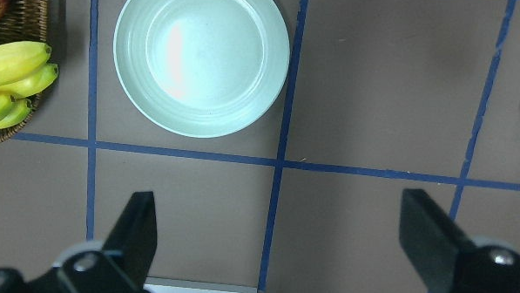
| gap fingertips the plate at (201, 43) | 0.333 m |
